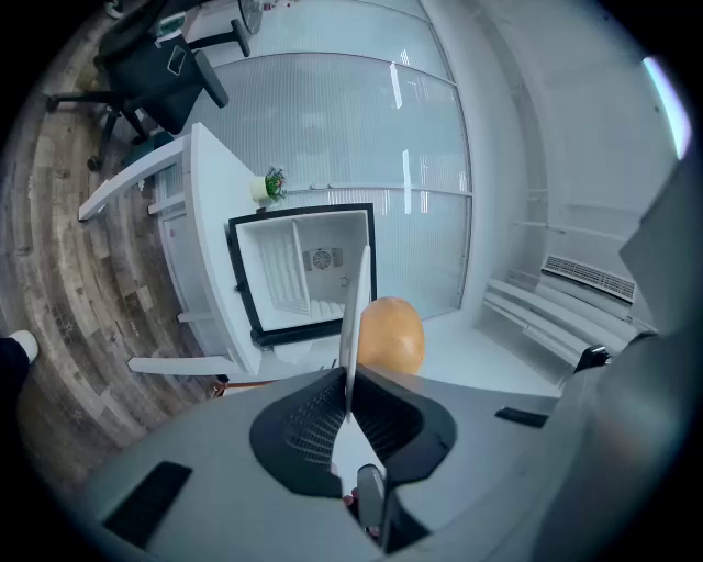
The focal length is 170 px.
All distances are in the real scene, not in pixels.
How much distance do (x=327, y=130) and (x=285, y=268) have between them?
2.833 ft

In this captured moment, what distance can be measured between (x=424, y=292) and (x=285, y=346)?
114.5 centimetres

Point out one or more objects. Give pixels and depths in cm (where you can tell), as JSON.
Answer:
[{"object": "food", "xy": [390, 336], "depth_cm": 11.9}, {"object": "fridge", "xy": [308, 274]}, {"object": "plate", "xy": [353, 307]}]

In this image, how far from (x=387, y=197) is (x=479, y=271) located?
114.0 cm

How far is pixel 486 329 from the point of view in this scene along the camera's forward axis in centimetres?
151.3

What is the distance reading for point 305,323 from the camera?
0.573 meters

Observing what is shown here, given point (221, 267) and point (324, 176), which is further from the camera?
point (324, 176)

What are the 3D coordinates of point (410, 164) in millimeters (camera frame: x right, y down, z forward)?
(398, -800, 956)

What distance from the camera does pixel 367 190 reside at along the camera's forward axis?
961 millimetres

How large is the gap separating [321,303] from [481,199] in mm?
1555

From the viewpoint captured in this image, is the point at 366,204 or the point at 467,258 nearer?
the point at 366,204

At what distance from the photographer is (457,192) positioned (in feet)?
3.586

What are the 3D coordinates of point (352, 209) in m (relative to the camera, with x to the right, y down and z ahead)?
(0.001, -0.227, 0.494)

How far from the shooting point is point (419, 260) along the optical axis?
47.52 inches

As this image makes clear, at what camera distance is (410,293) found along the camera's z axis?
1.283 metres

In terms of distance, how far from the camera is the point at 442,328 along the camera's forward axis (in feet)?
4.785

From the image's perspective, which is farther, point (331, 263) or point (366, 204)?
point (331, 263)

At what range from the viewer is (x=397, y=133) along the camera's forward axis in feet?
2.851
